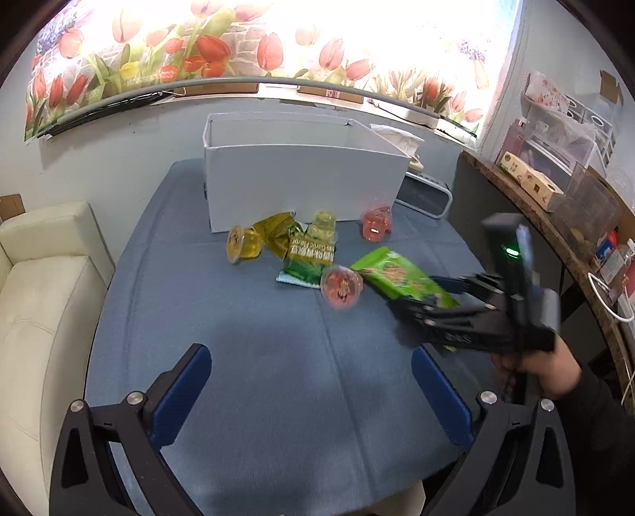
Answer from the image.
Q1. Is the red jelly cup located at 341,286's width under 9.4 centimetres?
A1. Yes

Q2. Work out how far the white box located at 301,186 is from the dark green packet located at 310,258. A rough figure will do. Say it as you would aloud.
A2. Ten centimetres

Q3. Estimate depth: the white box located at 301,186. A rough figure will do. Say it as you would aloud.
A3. Thirty centimetres

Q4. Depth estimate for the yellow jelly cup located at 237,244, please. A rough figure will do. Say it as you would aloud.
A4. Twenty-six centimetres

